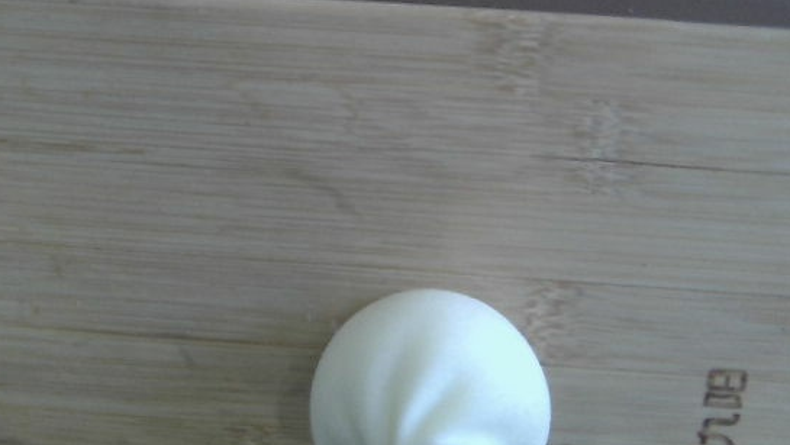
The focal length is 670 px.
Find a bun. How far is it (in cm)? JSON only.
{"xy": [429, 383], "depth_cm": 13.7}
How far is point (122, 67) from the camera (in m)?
0.164
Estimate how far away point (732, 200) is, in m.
0.161
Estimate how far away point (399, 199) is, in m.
0.166
